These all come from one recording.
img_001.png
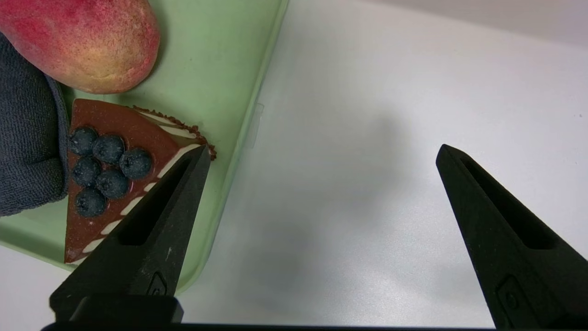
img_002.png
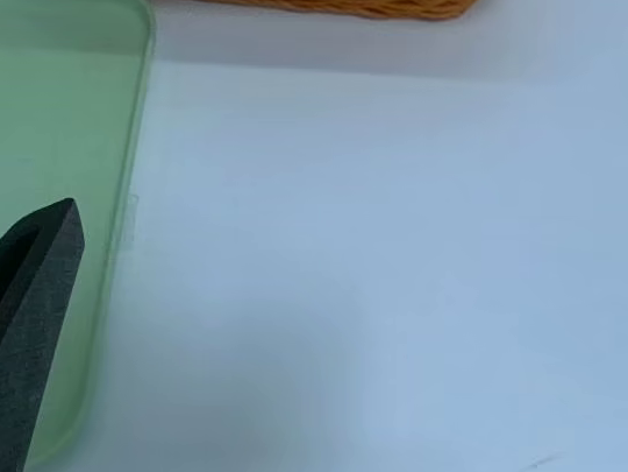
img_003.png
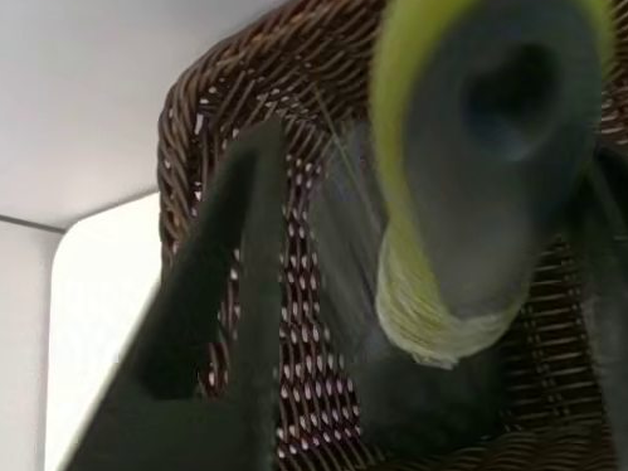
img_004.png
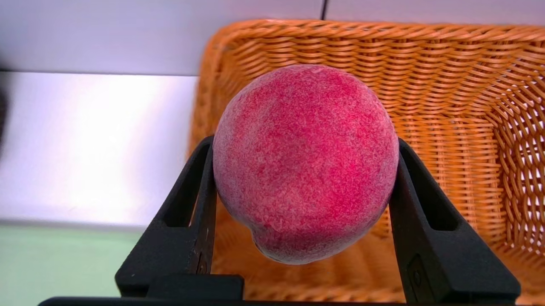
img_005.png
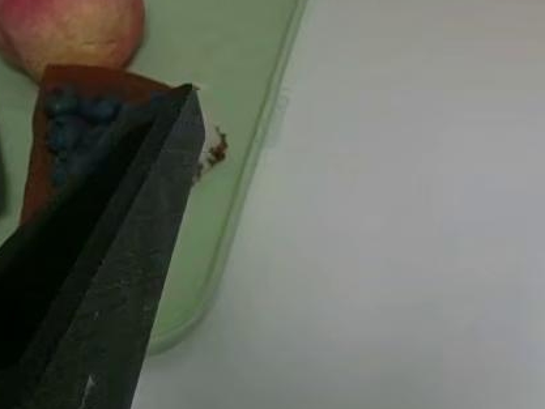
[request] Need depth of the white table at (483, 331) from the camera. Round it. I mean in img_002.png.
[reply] 36 cm
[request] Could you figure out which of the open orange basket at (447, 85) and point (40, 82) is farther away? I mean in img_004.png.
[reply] point (40, 82)
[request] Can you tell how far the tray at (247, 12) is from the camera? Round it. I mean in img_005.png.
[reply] 43 cm
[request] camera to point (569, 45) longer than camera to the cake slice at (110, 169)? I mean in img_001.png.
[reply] yes
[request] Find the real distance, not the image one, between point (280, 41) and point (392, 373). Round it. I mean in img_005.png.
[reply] 17 cm
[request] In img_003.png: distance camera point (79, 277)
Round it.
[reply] 53 cm
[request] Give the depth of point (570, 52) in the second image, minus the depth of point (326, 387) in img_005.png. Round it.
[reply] 10 cm
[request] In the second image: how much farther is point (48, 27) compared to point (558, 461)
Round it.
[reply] 9 cm
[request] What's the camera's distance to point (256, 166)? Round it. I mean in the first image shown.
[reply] 20 cm
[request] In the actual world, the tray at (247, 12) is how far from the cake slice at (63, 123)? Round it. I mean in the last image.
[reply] 12 cm
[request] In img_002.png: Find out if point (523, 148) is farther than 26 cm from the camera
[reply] yes
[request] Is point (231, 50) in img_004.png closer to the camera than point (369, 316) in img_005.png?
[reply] yes
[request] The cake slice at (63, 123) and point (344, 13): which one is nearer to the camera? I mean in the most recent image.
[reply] the cake slice at (63, 123)
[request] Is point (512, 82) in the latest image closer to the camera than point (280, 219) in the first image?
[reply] no
